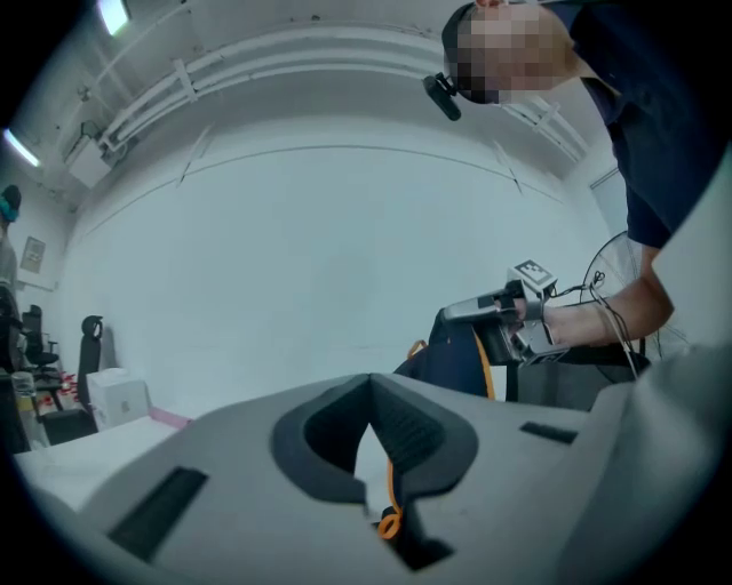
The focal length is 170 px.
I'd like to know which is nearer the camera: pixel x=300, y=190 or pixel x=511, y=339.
pixel x=511, y=339
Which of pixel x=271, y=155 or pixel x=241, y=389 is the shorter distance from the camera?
pixel x=241, y=389
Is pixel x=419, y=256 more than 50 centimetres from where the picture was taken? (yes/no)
Yes.
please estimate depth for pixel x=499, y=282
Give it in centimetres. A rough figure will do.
76
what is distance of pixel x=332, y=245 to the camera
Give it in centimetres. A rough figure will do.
70
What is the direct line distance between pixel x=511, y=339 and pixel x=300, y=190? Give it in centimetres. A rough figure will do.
94
